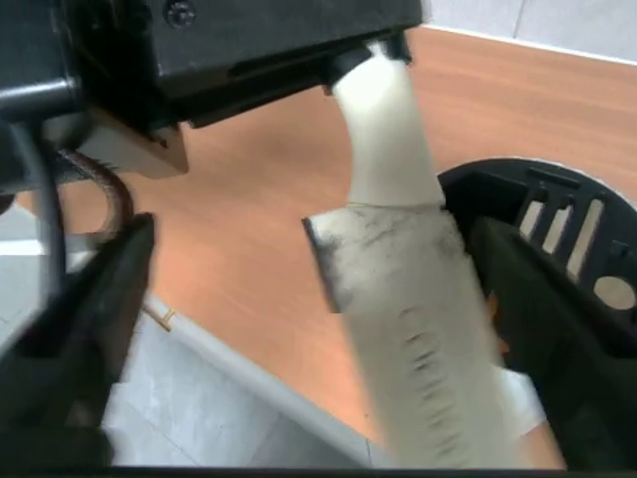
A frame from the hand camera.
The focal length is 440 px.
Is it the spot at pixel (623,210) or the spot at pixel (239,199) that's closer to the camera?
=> The spot at pixel (623,210).
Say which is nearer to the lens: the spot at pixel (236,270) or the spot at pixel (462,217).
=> The spot at pixel (462,217).
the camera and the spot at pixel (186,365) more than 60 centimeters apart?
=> Yep.
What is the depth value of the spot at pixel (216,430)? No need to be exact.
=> 123 centimeters.
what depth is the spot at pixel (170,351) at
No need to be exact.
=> 139 centimeters.
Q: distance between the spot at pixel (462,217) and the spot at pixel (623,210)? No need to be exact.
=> 9 centimeters.
